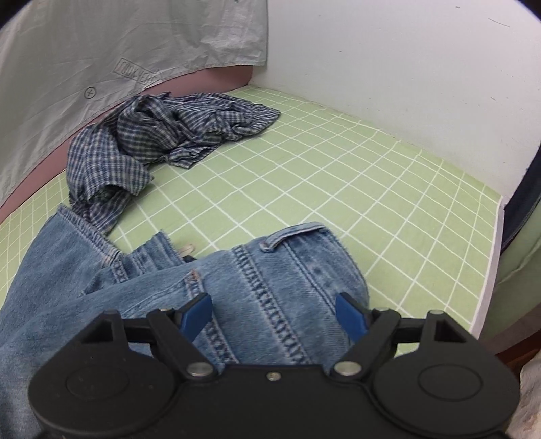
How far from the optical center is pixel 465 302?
8.64 inches

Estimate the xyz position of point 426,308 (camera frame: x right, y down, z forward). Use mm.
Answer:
(159, 78, 222)

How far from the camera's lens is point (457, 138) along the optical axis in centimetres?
31.9

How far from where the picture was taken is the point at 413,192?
0.332 metres

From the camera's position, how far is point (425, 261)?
25.8 centimetres

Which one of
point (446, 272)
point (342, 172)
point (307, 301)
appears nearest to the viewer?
point (307, 301)

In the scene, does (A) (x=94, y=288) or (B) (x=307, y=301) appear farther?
(A) (x=94, y=288)

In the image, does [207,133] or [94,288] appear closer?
[94,288]

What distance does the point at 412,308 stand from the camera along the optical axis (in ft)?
0.732

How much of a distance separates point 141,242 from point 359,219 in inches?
10.60

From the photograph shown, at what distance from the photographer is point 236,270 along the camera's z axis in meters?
0.173

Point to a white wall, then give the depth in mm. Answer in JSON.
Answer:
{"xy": [405, 68], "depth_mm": 314}

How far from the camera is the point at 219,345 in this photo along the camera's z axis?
14.1cm

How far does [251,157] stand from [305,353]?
0.315m

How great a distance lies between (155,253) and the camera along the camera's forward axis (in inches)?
8.75

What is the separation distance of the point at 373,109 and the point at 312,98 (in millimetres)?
158

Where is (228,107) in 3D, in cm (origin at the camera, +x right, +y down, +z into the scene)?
(-8.2, -22.3, 39.7)

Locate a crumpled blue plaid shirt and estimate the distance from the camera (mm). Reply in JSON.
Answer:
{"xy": [162, 134], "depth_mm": 339}

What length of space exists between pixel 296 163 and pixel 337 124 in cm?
17.3
